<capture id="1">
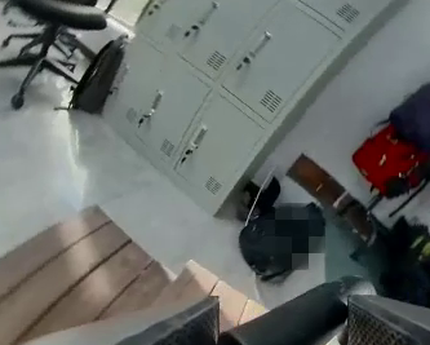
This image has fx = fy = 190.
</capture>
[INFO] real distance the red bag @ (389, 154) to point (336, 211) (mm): 562
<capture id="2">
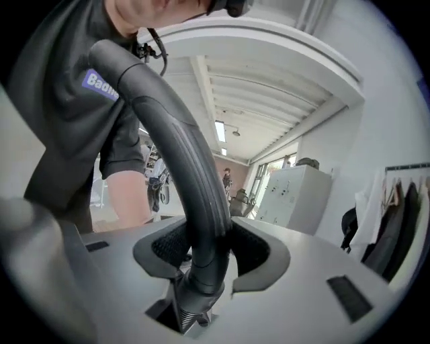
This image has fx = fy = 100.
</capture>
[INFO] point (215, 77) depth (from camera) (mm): 1285
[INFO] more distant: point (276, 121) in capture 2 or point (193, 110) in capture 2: point (193, 110) in capture 2
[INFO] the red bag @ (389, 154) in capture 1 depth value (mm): 592
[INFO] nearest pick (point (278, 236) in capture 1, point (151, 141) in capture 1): point (278, 236) in capture 1
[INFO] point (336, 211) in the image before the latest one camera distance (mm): 1038
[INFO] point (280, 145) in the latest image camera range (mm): 2375
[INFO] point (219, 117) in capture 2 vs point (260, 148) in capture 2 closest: point (219, 117) in capture 2
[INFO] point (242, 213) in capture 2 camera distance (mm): 2303
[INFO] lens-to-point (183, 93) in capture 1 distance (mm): 866
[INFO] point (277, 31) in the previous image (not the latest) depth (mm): 639
